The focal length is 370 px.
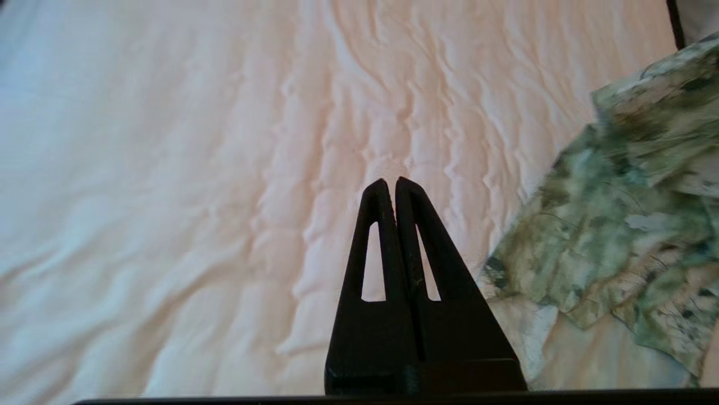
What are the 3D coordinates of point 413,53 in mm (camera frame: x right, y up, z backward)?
(90, 255, -606)

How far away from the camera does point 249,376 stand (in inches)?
15.03

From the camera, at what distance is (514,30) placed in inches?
27.12

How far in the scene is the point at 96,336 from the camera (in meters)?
0.356

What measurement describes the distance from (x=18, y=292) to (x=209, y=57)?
1.145 ft

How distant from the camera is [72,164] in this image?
1.330 ft

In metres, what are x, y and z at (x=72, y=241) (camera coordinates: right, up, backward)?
(-0.302, -0.037, -0.379)

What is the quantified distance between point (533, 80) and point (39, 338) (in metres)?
0.777

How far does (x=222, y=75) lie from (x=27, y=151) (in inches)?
9.26

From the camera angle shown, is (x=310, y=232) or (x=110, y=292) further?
(x=310, y=232)

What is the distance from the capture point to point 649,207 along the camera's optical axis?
1.686 ft

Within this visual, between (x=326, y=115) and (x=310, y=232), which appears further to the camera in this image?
(x=326, y=115)

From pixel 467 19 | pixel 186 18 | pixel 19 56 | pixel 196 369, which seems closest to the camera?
pixel 196 369

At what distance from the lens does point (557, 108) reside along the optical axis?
2.107ft

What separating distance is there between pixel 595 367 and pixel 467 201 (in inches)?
10.76

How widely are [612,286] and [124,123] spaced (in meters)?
0.670

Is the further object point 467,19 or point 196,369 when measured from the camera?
point 467,19

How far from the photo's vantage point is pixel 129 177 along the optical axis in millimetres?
417

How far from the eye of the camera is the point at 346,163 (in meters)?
0.505

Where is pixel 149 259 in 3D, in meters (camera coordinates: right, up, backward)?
(-0.228, -0.058, -0.394)

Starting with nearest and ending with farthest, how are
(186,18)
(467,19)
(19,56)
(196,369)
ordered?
(196,369) < (19,56) < (186,18) < (467,19)

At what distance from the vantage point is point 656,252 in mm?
501

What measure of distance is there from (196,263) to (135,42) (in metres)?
0.312
